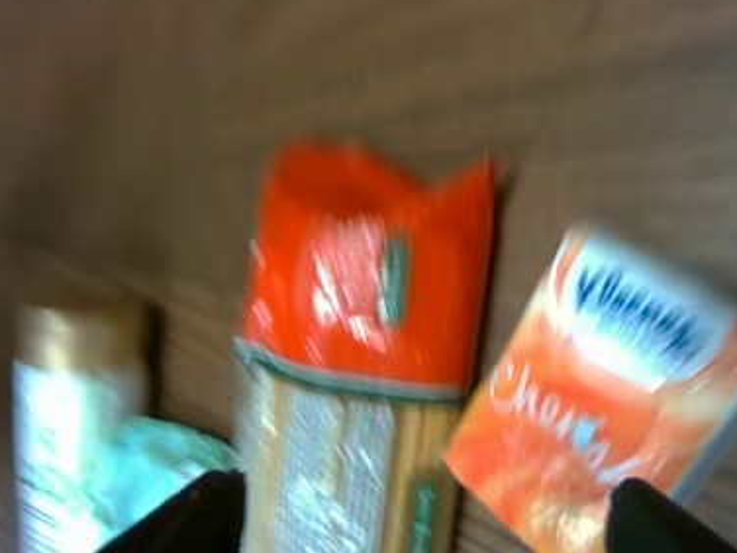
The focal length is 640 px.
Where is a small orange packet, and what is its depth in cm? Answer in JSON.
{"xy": [634, 373], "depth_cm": 13.3}
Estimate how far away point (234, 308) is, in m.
0.258
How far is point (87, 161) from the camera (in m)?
0.332
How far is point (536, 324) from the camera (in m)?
0.147
